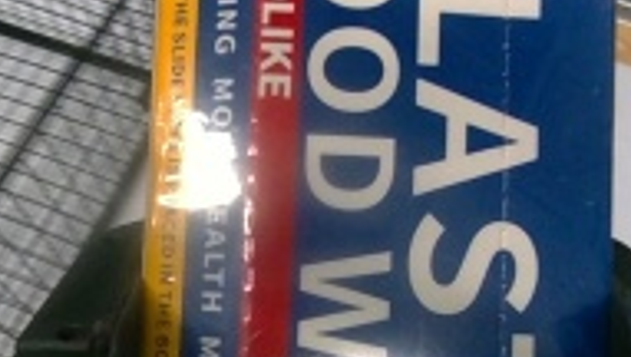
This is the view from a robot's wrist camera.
### Distance, point <507, 295> to point <173, 120>?
(A) 2 cm (B) 4 cm
B

### From point <341, 239>, how far is point <457, 104>? A rough figure will do.
2 cm

### So how far away from us is point <457, 104> in this picture?
(A) 8 cm (B) 14 cm (C) 4 cm (D) 27 cm
A

